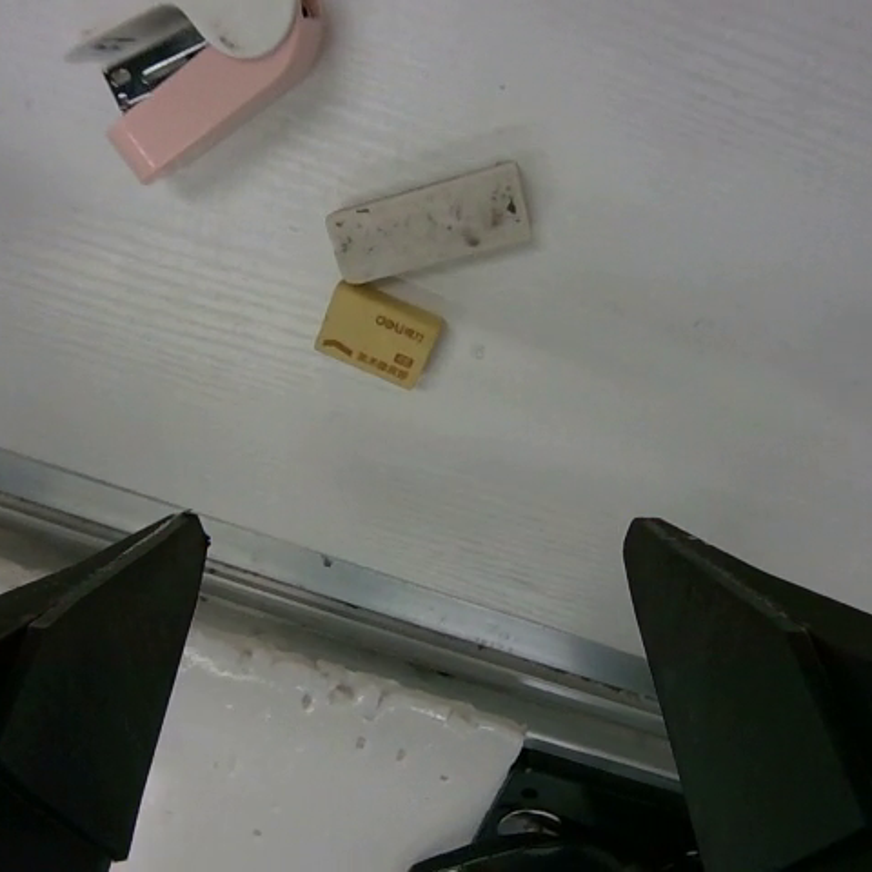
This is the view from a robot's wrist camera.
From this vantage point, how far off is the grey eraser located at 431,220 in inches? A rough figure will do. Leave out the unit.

8

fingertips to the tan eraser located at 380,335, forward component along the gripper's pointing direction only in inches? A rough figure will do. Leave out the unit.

3

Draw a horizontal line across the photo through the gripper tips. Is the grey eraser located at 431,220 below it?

no

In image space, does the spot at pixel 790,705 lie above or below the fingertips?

below

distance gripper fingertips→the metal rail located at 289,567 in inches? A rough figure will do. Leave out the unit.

6

